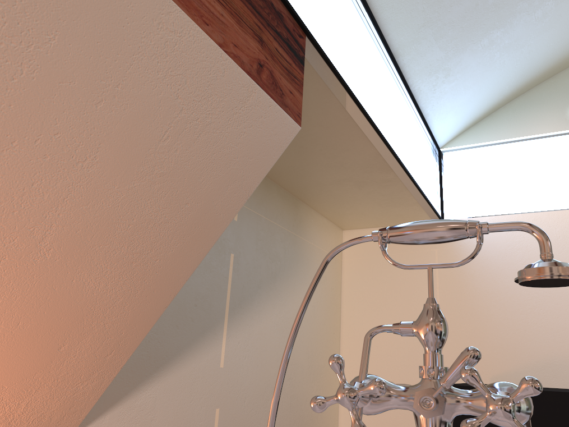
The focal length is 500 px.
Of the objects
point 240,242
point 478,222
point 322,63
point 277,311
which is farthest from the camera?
point 277,311

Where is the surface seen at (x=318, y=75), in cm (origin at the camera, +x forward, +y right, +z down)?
(198, 13, -54)

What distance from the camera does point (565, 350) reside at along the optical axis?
123 inches

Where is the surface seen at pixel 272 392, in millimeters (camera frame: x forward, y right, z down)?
(2834, -68, 1034)

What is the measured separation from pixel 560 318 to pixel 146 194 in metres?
2.95

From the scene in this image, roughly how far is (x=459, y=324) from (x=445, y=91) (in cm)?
160

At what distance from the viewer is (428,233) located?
0.63 metres

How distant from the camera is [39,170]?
3.47 feet

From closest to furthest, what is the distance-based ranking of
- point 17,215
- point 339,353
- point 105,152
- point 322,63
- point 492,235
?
1. point 17,215
2. point 105,152
3. point 322,63
4. point 492,235
5. point 339,353

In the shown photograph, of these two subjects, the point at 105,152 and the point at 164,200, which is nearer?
the point at 105,152

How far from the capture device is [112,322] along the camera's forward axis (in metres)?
1.47

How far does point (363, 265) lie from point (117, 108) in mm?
3046

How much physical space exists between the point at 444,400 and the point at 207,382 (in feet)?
6.33

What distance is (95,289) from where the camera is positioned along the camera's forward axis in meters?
1.34

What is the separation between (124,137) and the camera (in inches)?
45.7

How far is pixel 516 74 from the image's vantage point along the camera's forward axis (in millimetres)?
3570

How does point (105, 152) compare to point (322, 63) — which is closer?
point (105, 152)

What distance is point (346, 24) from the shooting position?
7.56 ft

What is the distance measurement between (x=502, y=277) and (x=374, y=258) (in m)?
0.93

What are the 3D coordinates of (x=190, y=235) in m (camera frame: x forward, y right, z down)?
(1.50, -0.28, 0.07)

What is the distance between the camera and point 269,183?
10.0ft

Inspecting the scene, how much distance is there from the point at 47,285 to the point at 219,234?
54 cm

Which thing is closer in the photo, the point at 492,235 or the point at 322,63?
the point at 322,63
